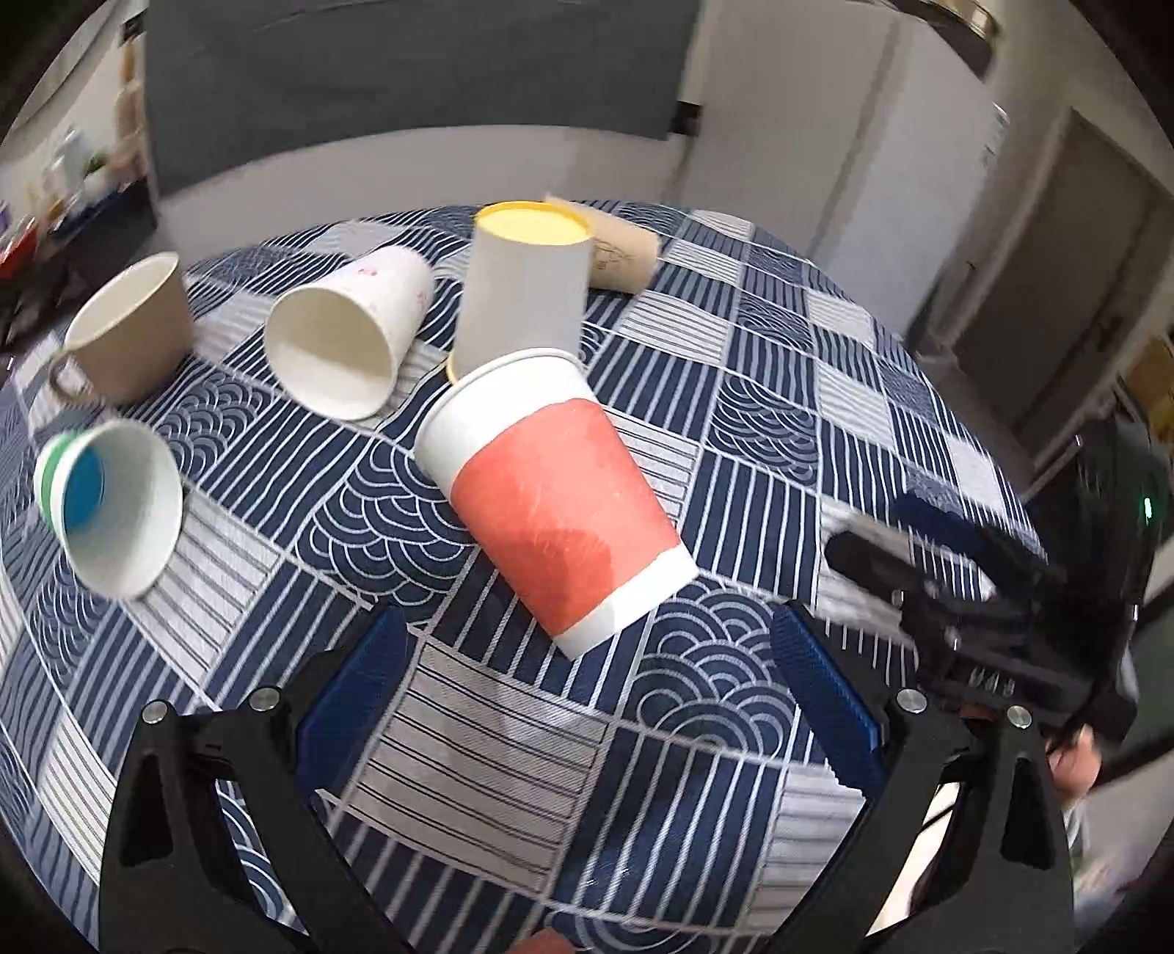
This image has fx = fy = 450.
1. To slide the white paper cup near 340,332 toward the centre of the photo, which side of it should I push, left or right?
left
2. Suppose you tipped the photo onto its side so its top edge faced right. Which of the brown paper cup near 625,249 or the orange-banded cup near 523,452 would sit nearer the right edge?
the brown paper cup
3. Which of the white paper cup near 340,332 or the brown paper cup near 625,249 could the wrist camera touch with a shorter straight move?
the white paper cup
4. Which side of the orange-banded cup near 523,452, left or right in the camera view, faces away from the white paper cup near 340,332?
right
